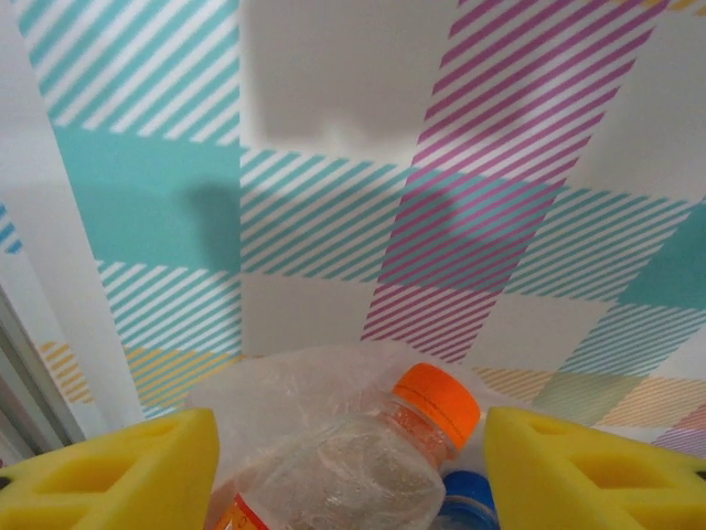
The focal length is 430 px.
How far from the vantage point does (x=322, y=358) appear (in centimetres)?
16.6

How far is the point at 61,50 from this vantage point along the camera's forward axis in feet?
0.586

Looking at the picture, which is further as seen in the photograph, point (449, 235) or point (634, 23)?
point (449, 235)

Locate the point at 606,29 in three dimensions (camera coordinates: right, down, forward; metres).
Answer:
(0.111, -0.101, 0.183)

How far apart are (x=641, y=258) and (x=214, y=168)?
26.9 centimetres

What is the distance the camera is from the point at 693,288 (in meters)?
0.300

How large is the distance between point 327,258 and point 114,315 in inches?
6.02

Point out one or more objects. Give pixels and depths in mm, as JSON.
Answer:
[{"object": "orange cap", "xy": [439, 402], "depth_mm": 144}, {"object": "blue cap", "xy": [469, 490], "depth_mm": 193}]

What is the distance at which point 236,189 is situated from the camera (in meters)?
0.229

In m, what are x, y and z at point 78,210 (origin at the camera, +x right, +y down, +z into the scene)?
(-0.146, -0.031, 0.234)

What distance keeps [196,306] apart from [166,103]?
0.139 m

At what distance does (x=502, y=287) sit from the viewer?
0.292m

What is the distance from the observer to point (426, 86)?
0.645ft

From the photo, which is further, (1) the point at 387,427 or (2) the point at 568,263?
(2) the point at 568,263

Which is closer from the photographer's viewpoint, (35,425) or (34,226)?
(34,226)

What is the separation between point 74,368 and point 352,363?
271mm

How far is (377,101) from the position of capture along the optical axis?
0.658 feet

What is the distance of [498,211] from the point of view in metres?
0.248
